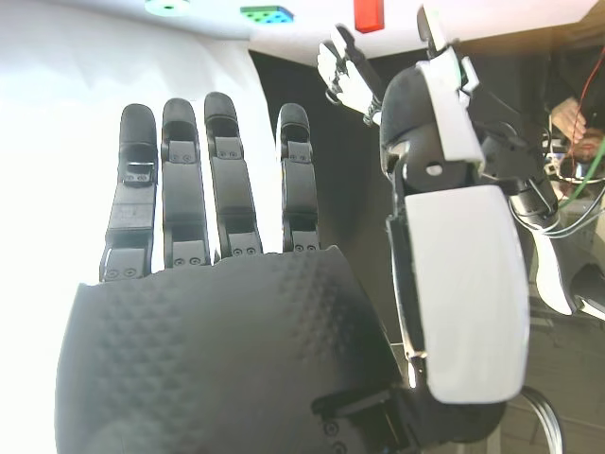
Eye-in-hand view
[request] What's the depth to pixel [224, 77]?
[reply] around 21.3 inches
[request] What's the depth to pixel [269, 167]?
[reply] around 23.2 inches
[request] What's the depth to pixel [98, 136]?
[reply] around 15.4 inches
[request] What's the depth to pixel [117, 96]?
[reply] around 15.9 inches
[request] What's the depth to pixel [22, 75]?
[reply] around 13.4 inches
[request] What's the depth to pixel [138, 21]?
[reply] around 17.6 inches
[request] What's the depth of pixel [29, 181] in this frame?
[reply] around 13.6 inches
